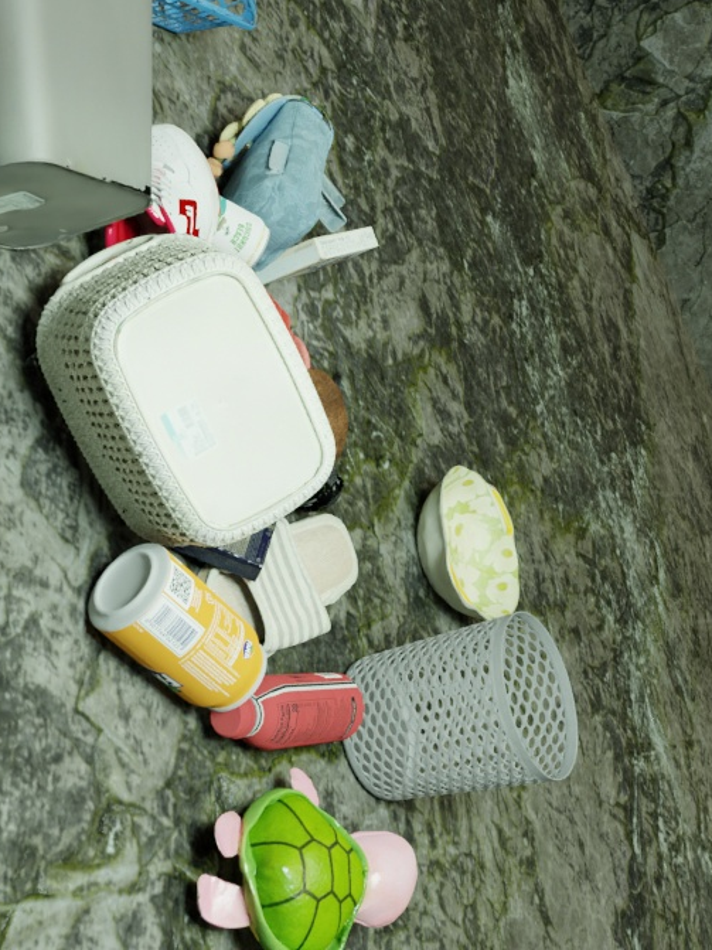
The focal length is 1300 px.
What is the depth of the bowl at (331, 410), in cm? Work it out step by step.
Edge pixels: (314, 367), (340, 457)
Actual size across the view: about 9.7 cm
Size in the image = sqrt((340 - 314)^2 + (457 - 367)^2) = 94 px
Distance = focal length * actual size / size in the image = 1300 * 9.7 / 94 = 134.1 cm
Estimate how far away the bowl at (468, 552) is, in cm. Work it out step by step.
Edge pixels: (455, 465), (477, 619)
Actual size across the view: about 18.3 cm
Size in the image = sqrt((477 - 455)^2 + (619 - 465)^2) = 156 px
Distance = focal length * actual size / size in the image = 1300 * 18.3 / 156 = 152.5 cm
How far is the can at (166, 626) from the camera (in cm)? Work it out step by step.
Edge pixels: (104, 569), (254, 692)
Actual size across the view: about 15.2 cm
Size in the image = sqrt((254 - 104)^2 + (692 - 569)^2) = 194 px
Distance = focal length * actual size / size in the image = 1300 * 15.2 / 194 = 101.9 cm
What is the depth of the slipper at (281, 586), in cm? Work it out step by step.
Edge pixels: (230, 606), (348, 530)
Actual size across the view: about 13.0 cm
Size in the image = sqrt((348 - 230)^2 + (606 - 530)^2) = 140 px
Distance = focal length * actual size / size in the image = 1300 * 13.0 / 140 = 120.7 cm
